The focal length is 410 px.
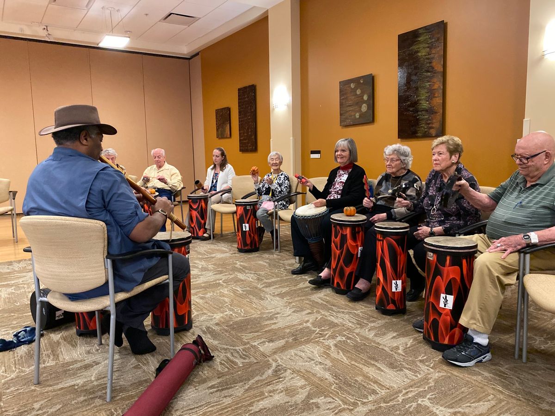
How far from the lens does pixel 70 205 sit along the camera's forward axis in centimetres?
188

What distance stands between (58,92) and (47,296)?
7.91 meters

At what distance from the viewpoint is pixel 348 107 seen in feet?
18.3

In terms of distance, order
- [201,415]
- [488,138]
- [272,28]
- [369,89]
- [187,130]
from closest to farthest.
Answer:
[201,415] < [488,138] < [369,89] < [272,28] < [187,130]

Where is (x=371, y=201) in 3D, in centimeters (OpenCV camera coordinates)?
(79, -5, 346)

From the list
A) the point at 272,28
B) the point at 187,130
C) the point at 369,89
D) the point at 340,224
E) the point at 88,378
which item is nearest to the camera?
the point at 88,378

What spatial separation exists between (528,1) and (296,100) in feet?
11.3

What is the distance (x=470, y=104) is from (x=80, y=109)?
12.2 feet

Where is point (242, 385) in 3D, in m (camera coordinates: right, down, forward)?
(-0.17, 0.89, 2.04)

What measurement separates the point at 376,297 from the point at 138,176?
309 inches

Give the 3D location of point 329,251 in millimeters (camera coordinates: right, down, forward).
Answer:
(497, 414, 3857)

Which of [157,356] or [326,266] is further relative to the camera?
[326,266]

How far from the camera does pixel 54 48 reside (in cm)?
850

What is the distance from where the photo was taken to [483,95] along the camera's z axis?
13.3 feet

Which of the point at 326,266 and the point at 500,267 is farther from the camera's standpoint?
the point at 326,266

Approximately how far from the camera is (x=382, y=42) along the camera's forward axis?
5.02m

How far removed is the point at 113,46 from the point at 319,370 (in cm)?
739

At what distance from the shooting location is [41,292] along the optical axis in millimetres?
2305

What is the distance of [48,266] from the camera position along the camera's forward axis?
190cm

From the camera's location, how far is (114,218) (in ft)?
6.48

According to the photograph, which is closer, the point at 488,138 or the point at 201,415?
the point at 201,415

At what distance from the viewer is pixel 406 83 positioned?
4703 mm

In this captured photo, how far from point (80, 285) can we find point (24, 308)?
5.63ft
